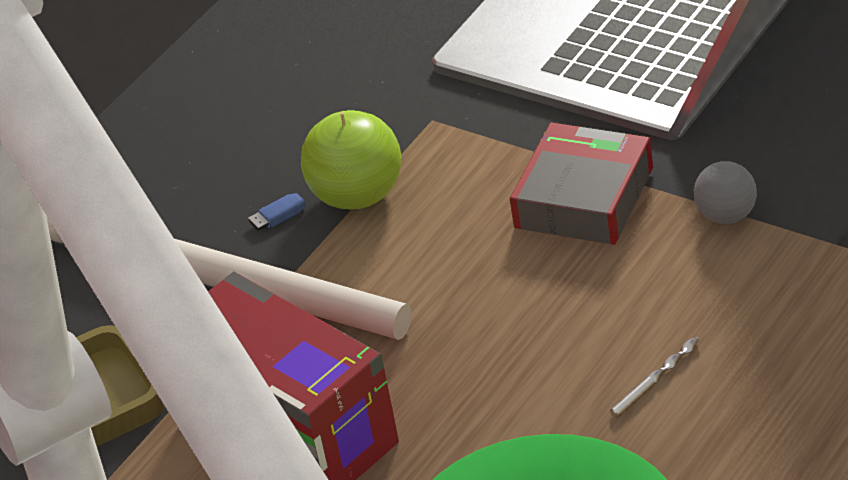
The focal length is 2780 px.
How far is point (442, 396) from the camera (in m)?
1.823
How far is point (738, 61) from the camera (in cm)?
203.5
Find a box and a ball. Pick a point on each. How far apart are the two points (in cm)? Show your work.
Box: pixel (582, 183), depth ≈ 191.6 cm
Ball: pixel (725, 192), depth ≈ 188.0 cm
Gap across the image ≈ 9.5 cm
Depth gap = 191.6 − 188.0 = 3.6 cm
Total distance = √(gap across the image² + depth gap²) = √(9.5² + 3.6²) = 10.2 cm
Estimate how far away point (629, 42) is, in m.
2.056
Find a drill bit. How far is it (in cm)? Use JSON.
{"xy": [652, 379], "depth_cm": 179.9}
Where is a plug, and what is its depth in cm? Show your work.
Position in the image: (277, 212)
Edges: (252, 225), (302, 198)
Apparent size = √((302 − 252)² + (225 − 198)²) = 57 px
True size ≈ 4.1 cm
Distance from the camera = focal length × true size ÷ apparent size = 2780 × 4.1 ÷ 57 = 200.0 cm
